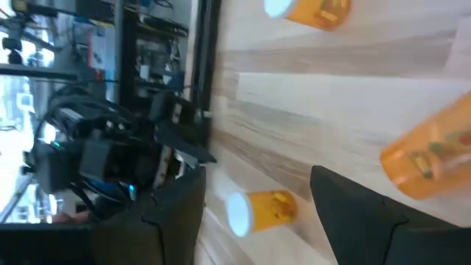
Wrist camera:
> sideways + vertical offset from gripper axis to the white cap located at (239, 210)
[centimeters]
Left 0.8 cm, then down 10.3 cm
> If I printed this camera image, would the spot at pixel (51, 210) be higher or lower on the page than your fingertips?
Lower
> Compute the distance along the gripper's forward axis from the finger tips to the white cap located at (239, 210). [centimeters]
Approx. 10.8 cm
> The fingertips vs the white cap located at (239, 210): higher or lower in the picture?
Higher
